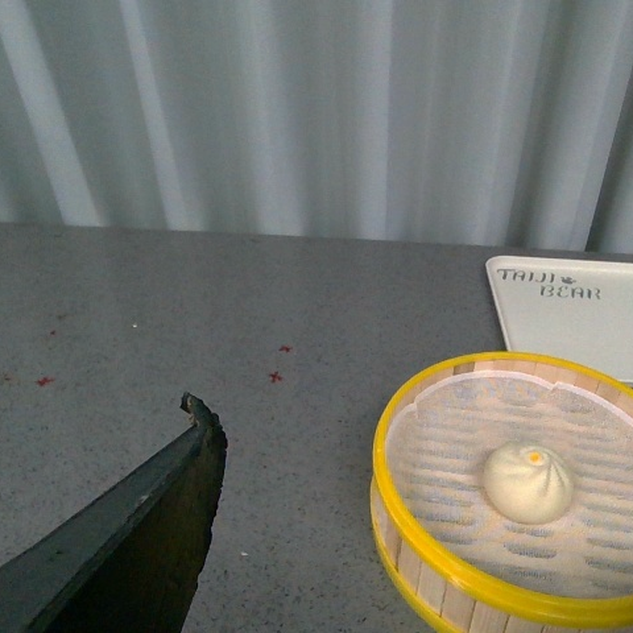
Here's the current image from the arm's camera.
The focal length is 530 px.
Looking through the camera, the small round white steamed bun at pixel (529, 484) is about 0.34 m away.
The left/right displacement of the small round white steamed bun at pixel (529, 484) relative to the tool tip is 0.08 m right.
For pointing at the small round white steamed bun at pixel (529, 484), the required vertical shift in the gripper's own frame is down.
